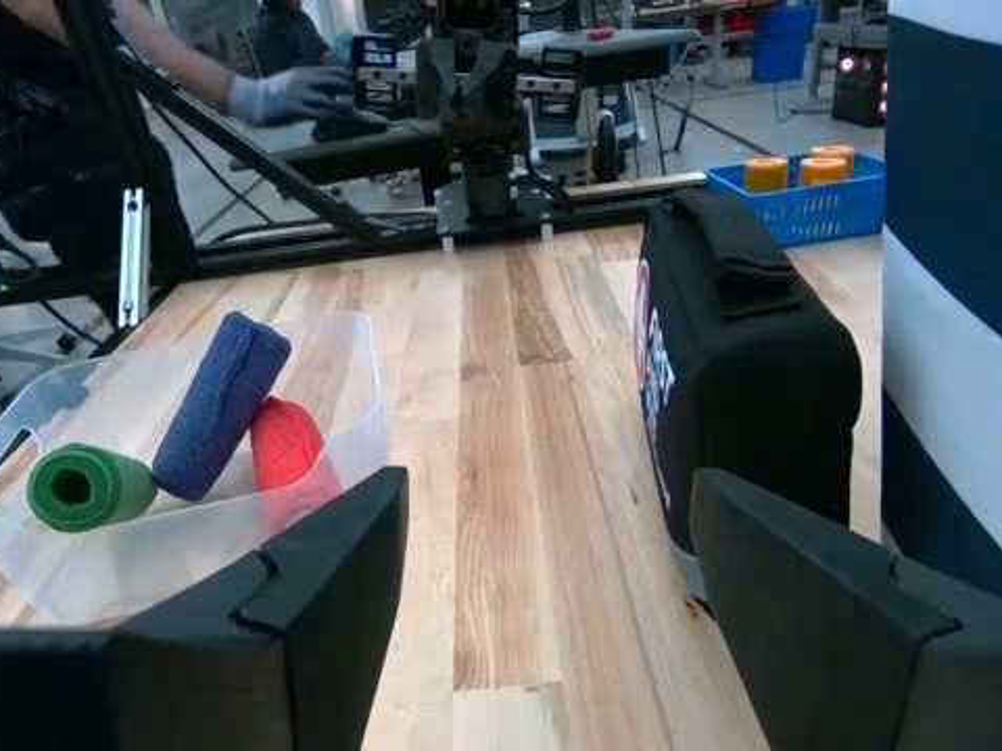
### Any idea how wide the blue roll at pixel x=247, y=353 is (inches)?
About 1.5 in

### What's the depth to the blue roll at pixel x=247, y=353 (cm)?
About 37.4 cm

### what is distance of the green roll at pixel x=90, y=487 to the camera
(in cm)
About 29.6 cm

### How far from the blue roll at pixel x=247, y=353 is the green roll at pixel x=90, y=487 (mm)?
About 108 mm

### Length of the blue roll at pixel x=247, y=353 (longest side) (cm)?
About 10.3 cm

